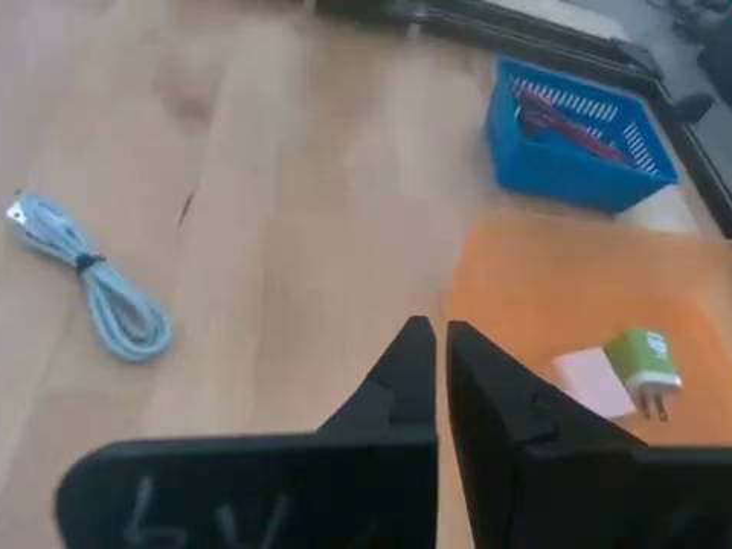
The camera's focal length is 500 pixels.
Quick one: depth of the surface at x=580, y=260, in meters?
The surface at x=580, y=260 sits about 0.333 m away.
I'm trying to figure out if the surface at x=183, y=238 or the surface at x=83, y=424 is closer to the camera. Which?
The surface at x=83, y=424, I think.
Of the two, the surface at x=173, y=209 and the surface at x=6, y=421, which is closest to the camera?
Closer: the surface at x=6, y=421
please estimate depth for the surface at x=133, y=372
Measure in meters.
Close to 0.250 m.
